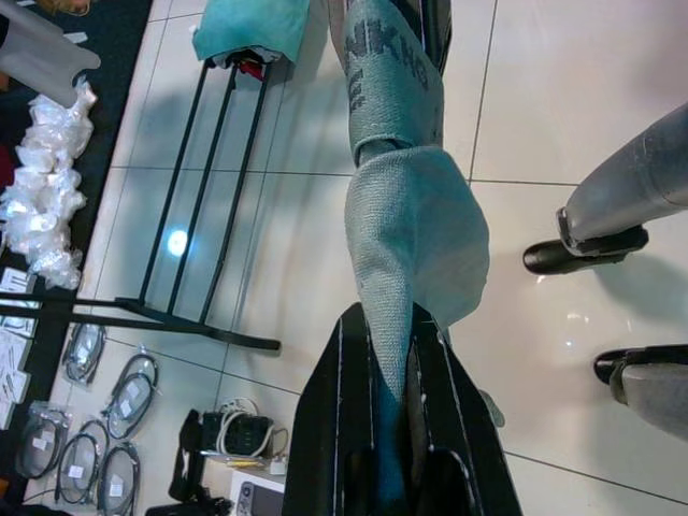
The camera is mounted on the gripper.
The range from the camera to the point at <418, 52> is 4 inches.
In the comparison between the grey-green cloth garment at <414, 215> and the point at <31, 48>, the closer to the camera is the grey-green cloth garment at <414, 215>.
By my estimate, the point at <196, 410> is 41 inches from the camera.
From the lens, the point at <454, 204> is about 4 inches away.
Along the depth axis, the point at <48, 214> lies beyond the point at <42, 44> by 19 inches.
